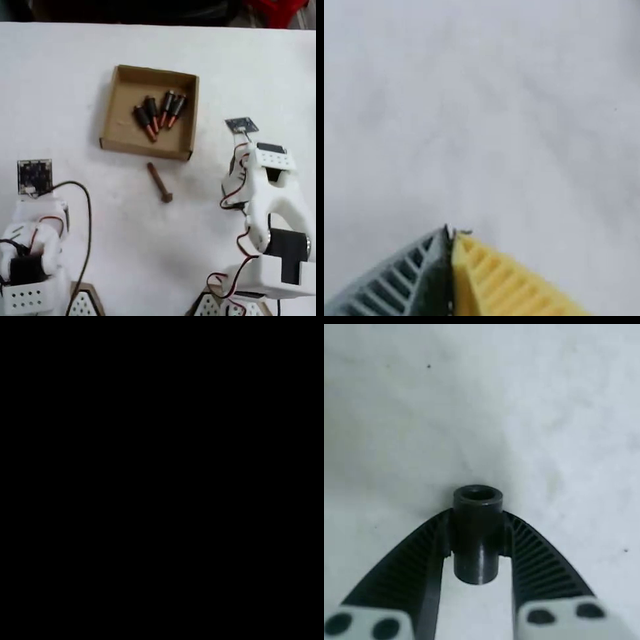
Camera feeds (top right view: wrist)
[request] For this image, is point <598, 84> less than 12 cm away from the camera?
(A) Yes
(B) No
[reply] B
[request] For this image, is point <553, 138> less than 40 cm away from the camera?
(A) No
(B) Yes
[reply] B
[request] For this image, is point <569, 114> less than 36 cm away from the camera?
(A) Yes
(B) No
[reply] A
[request] For this image, is point <590, 240> less than 21 cm away from the camera?
(A) No
(B) Yes
[reply] B
[request] For this image, is point <363, 237> less than 9 cm away from the camera?
(A) No
(B) Yes
[reply] A
